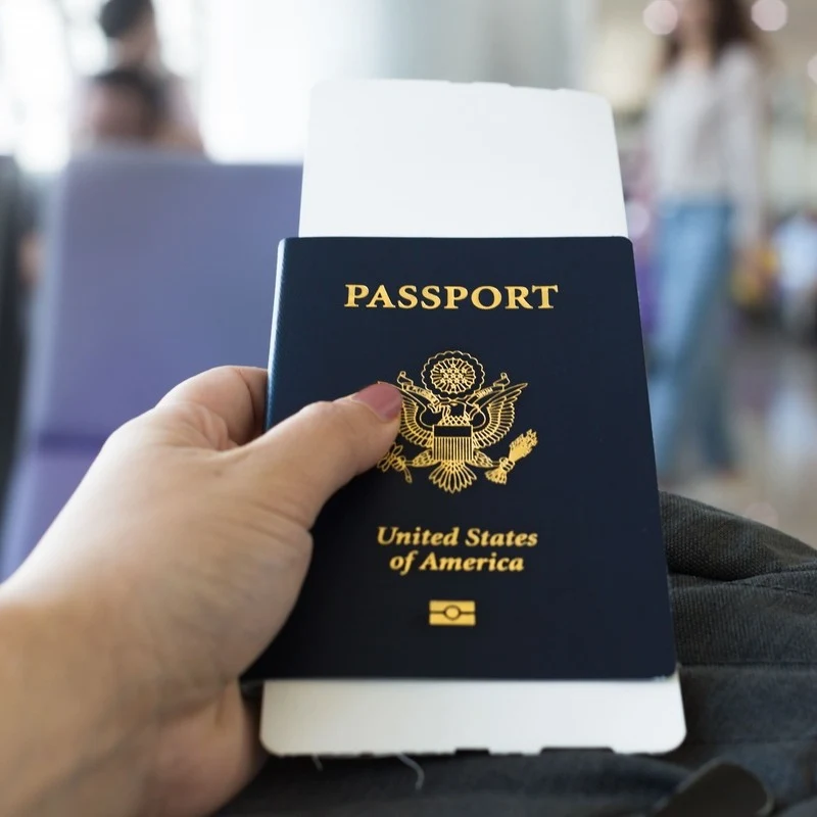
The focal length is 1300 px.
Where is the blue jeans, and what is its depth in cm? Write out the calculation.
Location: (692, 334)
Opposite edges: (674, 475), (694, 203)
Span in the image = √((694 − 674)² + (475 − 203)²) = 273 px
Physical span ≈ 86.9 cm
Distance from the camera = focal length × physical span ÷ span in the image = 1300 × 86.9 ÷ 273 = 413.8 cm
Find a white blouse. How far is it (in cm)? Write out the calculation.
Location: (713, 136)
Opposite edges: (703, 66), (739, 242)
Span in the image = √((739 − 703)² + (242 − 66)²) = 180 px
Physical span ≈ 60.1 cm
Distance from the camera = focal length × physical span ÷ span in the image = 1300 × 60.1 ÷ 180 = 434.1 cm
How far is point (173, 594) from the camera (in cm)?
162.5
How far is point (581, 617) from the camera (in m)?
1.702
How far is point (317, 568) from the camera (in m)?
1.719
